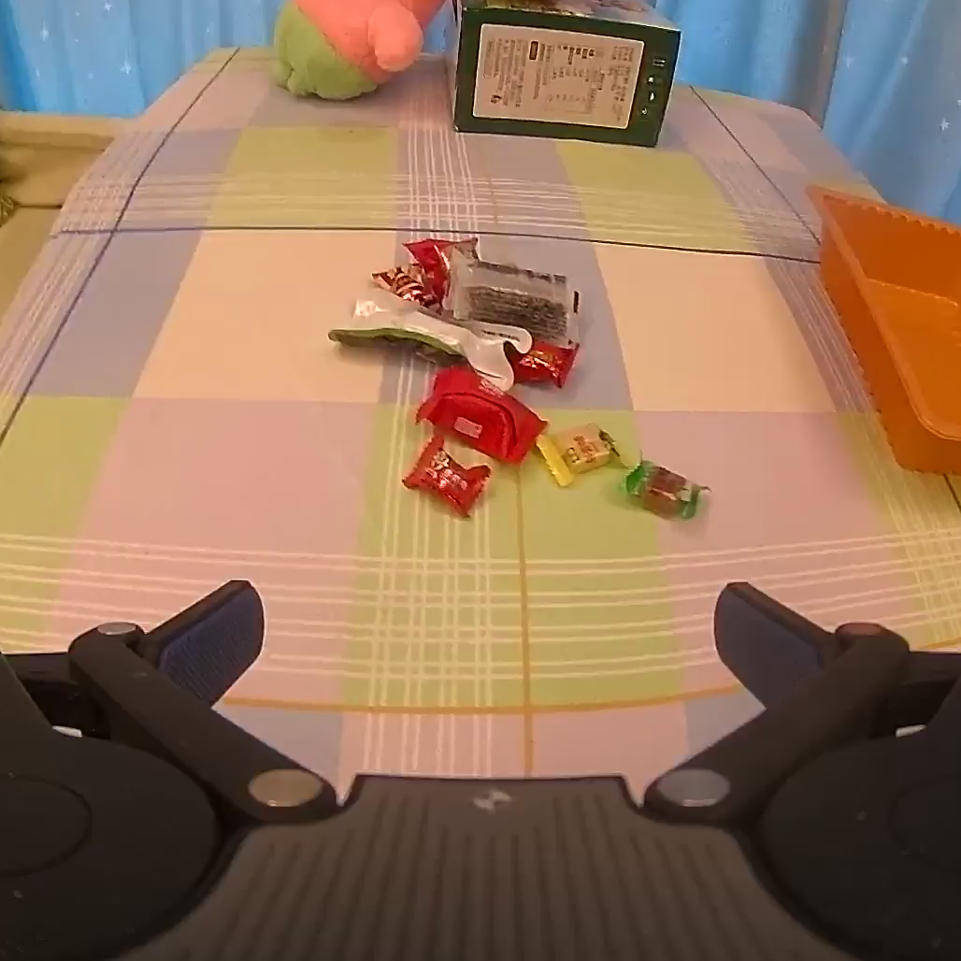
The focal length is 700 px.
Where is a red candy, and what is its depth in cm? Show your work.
Location: (438, 474)
Edges: (419, 457), (479, 495)
Apparent size = sqrt((479 - 419)^2 + (495 - 457)^2) = 71 px
Real size: about 3.7 cm
Distance = focal length * real size / apparent size = 700 * 3.7 / 71 = 36.5 cm
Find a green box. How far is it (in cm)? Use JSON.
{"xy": [583, 65], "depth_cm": 59.1}
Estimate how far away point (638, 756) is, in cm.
27.1
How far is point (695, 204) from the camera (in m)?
0.59
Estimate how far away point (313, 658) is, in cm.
28.8
